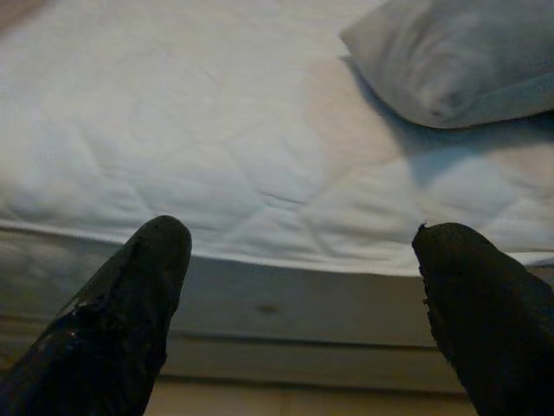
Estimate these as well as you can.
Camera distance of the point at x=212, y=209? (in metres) approximately 0.387 metres
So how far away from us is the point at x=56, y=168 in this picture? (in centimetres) approximately 41.6 centimetres
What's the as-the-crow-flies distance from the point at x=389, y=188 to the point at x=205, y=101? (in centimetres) approximately 26.9 centimetres
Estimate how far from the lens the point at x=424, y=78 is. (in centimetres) approximately 33.0 centimetres
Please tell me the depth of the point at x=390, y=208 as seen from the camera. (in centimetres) approximately 37.3 centimetres
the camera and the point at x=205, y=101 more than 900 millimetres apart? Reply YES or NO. NO
